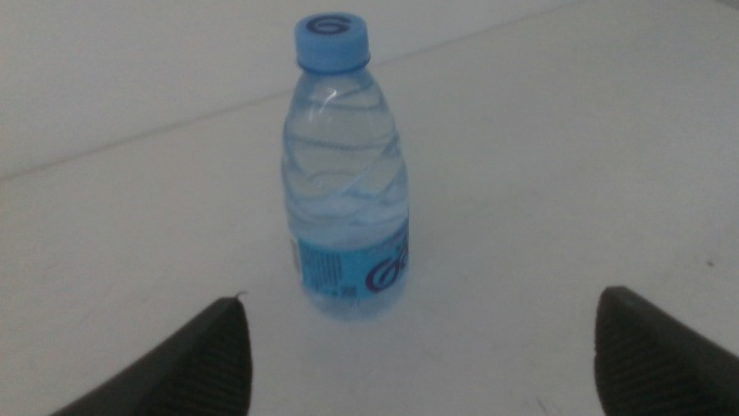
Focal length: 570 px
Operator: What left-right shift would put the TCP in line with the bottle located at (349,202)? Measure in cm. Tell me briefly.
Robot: 3.0 cm left, approximately.
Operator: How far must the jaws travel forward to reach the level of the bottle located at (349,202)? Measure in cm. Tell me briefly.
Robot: About 16.0 cm.
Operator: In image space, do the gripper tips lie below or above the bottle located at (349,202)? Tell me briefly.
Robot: The gripper tips appear below the bottle located at (349,202) in the frame.
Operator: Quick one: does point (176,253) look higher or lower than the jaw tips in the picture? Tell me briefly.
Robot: Point (176,253) is higher in the picture.
